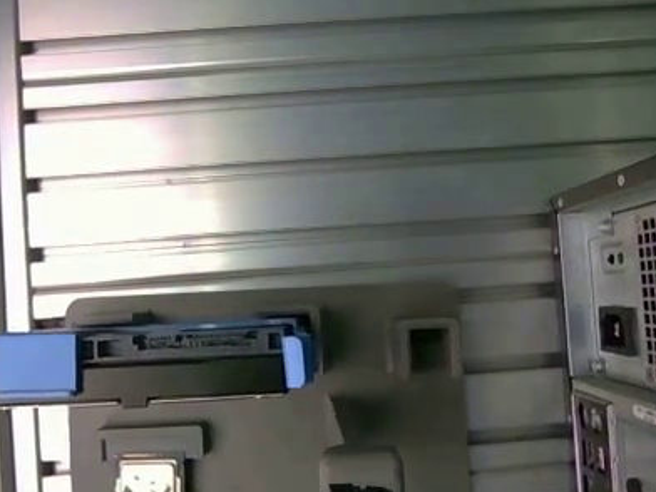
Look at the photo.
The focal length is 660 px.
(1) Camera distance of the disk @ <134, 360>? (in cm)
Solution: 21.7 centimetres
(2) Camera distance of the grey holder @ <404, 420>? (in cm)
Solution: 36.5 centimetres
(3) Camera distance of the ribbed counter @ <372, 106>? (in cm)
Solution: 38.4 centimetres
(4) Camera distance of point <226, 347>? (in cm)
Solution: 21.8 centimetres
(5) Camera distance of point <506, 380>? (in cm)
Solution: 37.4 centimetres
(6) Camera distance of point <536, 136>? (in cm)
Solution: 38.6 centimetres
